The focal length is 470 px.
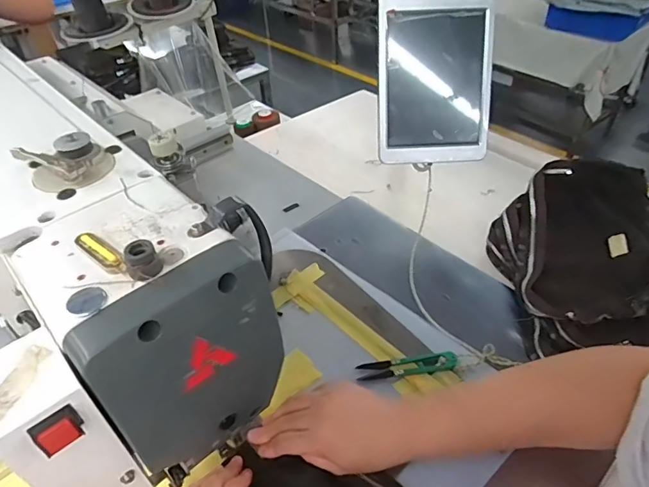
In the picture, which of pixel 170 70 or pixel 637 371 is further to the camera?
pixel 170 70

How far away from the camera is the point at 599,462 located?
43.2 centimetres

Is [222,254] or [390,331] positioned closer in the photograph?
[222,254]

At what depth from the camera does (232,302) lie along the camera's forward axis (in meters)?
0.272

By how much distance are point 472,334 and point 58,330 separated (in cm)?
43.0

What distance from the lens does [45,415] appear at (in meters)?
0.218

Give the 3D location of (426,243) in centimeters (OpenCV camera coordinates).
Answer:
(13.7, 0.0, 63.2)

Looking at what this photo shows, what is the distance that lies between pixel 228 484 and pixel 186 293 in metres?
0.217

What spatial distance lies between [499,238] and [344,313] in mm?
232

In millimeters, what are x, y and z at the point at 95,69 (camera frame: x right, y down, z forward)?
(-719, -548, 1471)

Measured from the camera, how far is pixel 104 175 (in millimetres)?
334

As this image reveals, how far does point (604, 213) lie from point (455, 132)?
0.214 m

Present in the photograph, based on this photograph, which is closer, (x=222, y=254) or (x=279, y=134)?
(x=222, y=254)

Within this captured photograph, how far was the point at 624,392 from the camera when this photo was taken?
0.377 metres

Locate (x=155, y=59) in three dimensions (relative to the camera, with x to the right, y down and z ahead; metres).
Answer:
(-0.360, -0.391, 0.996)

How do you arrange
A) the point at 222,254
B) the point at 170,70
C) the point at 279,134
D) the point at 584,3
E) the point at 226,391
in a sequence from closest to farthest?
1. the point at 222,254
2. the point at 226,391
3. the point at 279,134
4. the point at 170,70
5. the point at 584,3

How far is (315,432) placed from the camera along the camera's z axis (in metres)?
0.393

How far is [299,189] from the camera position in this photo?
753 mm

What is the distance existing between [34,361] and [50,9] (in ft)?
4.907

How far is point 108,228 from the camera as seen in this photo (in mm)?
291

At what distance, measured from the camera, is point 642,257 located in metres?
0.527

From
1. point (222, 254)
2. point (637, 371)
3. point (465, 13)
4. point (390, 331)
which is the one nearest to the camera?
point (222, 254)

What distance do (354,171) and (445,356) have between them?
0.427m
